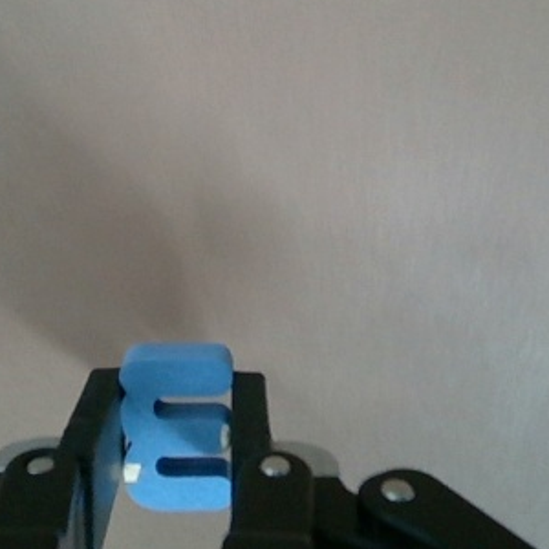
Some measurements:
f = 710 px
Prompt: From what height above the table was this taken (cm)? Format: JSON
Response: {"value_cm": 17.8}

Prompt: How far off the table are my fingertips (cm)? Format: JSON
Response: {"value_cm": 2.6}

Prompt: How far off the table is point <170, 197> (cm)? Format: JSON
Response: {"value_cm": 0.0}

